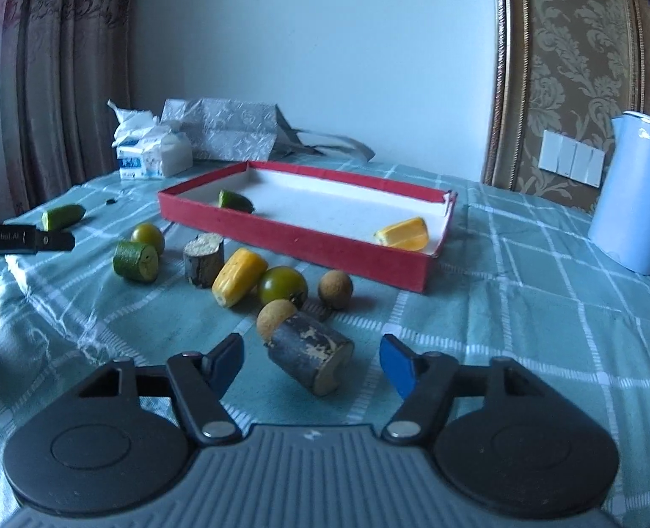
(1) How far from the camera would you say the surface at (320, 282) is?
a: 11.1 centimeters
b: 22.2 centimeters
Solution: b: 22.2 centimeters
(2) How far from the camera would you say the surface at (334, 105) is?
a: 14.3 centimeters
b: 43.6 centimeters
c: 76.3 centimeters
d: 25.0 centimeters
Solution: c: 76.3 centimeters
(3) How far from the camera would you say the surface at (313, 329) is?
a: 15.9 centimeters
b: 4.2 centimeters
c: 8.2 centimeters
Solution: a: 15.9 centimeters
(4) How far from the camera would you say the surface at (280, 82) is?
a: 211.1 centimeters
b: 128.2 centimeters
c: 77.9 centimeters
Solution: c: 77.9 centimeters
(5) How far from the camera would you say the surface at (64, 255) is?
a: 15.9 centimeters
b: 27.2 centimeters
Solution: b: 27.2 centimeters
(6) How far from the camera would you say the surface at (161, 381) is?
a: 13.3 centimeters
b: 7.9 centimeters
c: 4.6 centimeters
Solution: b: 7.9 centimeters
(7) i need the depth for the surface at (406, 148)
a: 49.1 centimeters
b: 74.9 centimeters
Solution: b: 74.9 centimeters
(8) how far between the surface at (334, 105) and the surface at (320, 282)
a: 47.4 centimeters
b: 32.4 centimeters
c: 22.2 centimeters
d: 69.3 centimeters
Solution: d: 69.3 centimeters
